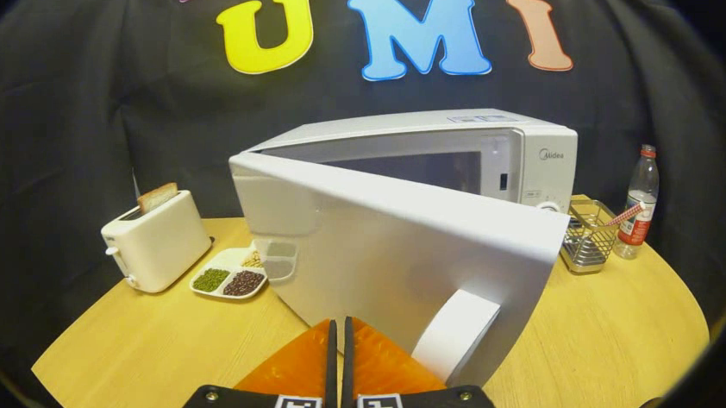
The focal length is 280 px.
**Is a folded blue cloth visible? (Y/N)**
N

**Give the depth of the worktop near column 147, row 354 relative to the camera. A rough figure will do.**
25 centimetres

**Tell me how far into the scene the point at column 216, row 31 sits, measured from the camera. A rough figure will do.**
60 centimetres

**Any idea how far the toaster near column 155, row 241 is from the point at column 266, row 395? A rough figure will do.**
48 centimetres

**Is a handle in the frame? (Y/N)**
Y

**Is there a microwave in this image? (Y/N)**
Y

**Which one is less deep in the scene, the point at column 355, row 134 or the point at column 527, row 232?**
the point at column 527, row 232

